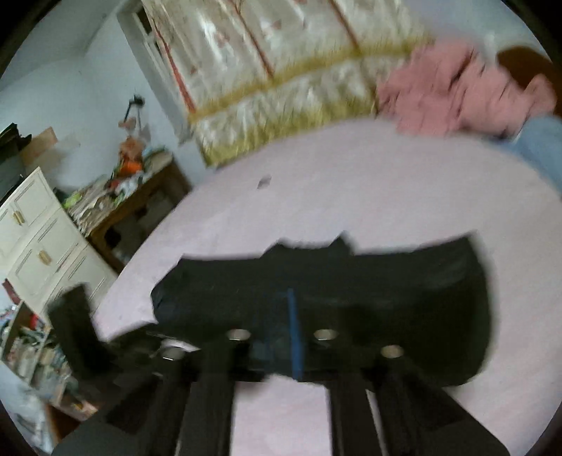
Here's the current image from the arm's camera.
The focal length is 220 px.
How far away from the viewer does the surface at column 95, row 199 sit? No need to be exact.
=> About 106 centimetres.
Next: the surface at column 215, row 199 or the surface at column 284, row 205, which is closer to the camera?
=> The surface at column 284, row 205.
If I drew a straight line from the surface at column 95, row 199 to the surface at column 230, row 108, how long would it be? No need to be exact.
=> About 109 centimetres.
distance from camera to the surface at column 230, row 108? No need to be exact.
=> About 110 centimetres.
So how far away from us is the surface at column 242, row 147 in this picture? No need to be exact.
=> About 126 centimetres.
